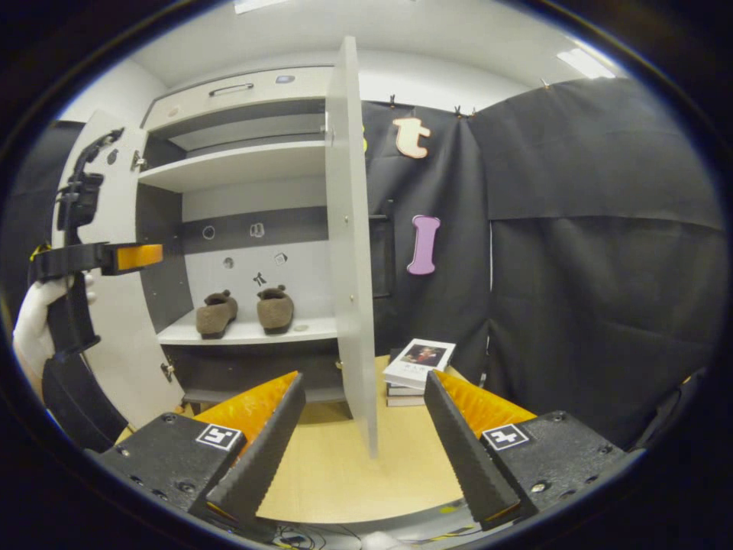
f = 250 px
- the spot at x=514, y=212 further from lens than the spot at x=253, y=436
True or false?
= true
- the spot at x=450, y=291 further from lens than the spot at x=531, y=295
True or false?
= true
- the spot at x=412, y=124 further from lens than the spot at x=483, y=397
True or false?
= true
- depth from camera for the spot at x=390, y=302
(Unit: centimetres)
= 107.8
